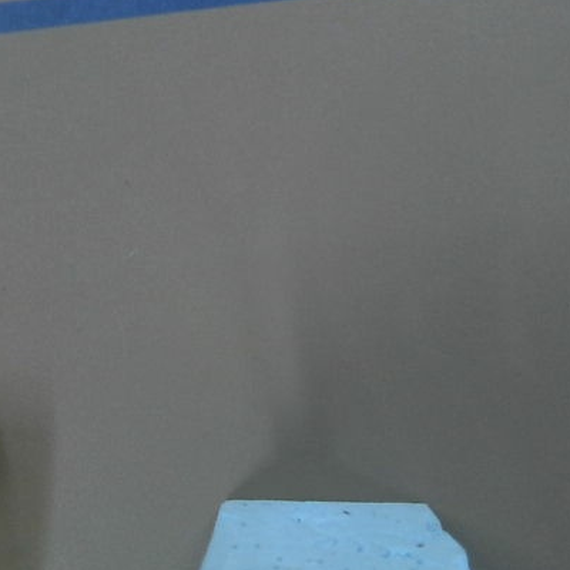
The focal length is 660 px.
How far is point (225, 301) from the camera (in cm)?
19.8
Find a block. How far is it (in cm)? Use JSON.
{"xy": [284, 560], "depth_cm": 14.5}
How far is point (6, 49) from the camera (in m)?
0.205
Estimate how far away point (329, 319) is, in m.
0.197
